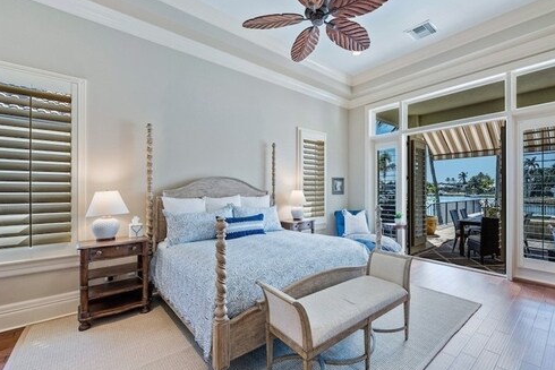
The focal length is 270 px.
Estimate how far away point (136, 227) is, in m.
3.086
